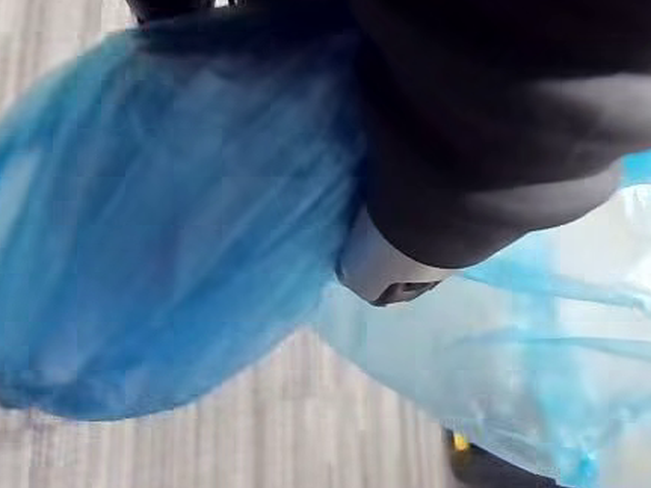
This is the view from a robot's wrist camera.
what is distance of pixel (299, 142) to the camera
Close to 106 mm.
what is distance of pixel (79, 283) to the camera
Close to 125 mm.
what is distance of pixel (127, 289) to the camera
Close to 129 mm.
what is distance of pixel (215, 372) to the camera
Close to 158 mm.
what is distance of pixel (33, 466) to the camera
Close to 596 mm.
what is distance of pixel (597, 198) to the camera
Close to 93 mm.
